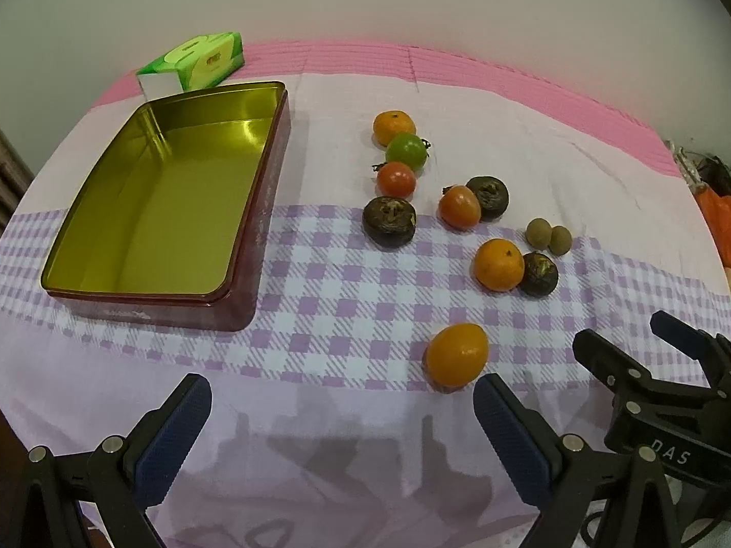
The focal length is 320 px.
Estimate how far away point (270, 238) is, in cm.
23.5
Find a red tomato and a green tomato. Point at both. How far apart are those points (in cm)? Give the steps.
Red tomato: pixel (396, 179), depth ≈ 23.6 cm
Green tomato: pixel (408, 149), depth ≈ 24.4 cm
Offset in the image plane ≈ 3.3 cm
Depth offset = 24.4 − 23.6 = 0.8 cm
Straight-line distance = √(offset in the image plane² + depth offset²) = √(3.3² + 0.8²) = 3.4 cm
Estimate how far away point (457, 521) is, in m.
0.15
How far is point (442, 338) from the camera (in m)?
0.18
